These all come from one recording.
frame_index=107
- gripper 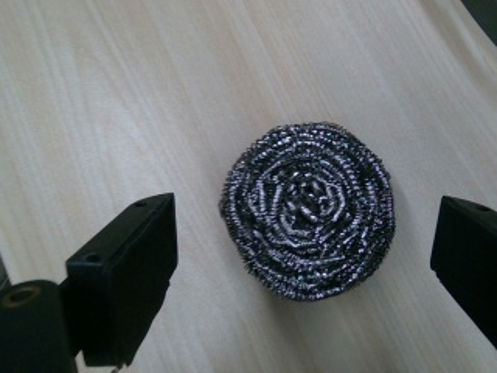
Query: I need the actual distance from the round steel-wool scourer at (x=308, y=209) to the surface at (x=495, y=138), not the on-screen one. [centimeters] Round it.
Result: 9 centimetres.
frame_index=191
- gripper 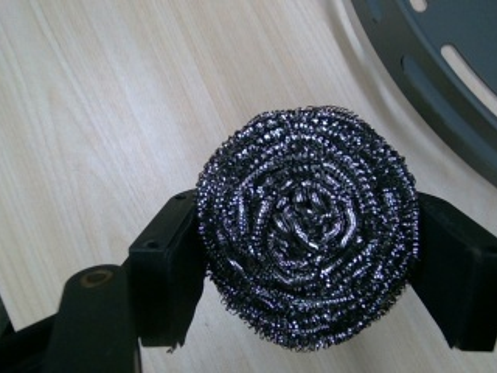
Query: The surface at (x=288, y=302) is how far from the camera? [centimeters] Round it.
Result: 7 centimetres.
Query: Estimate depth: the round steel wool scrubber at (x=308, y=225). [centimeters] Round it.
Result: 7 centimetres.
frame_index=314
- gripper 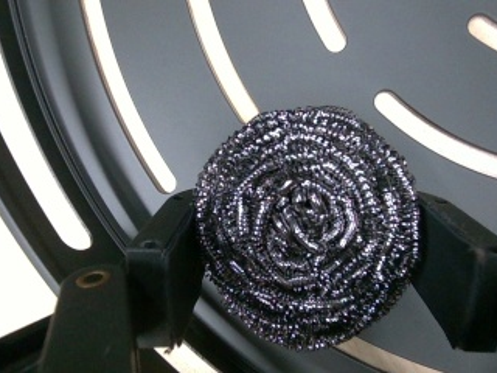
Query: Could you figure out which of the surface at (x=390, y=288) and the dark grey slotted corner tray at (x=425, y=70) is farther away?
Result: The dark grey slotted corner tray at (x=425, y=70).
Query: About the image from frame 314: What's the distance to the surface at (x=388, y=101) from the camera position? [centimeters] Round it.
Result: 12 centimetres.
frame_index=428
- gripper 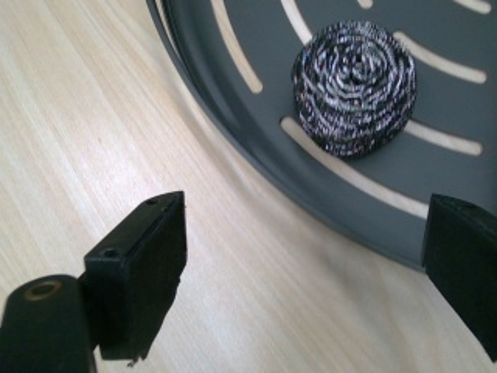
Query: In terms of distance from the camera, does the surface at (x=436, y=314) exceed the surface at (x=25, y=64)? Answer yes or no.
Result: No.
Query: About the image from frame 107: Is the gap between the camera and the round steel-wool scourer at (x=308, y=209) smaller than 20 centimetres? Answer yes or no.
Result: Yes.
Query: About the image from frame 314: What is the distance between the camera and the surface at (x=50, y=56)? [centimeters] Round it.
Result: 14 centimetres.
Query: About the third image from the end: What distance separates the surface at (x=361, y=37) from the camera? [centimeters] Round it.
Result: 17 centimetres.
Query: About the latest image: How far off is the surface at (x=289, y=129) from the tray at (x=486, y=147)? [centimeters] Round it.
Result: 11 centimetres.
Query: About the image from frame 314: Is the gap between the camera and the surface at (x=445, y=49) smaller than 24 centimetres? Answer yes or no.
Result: Yes.
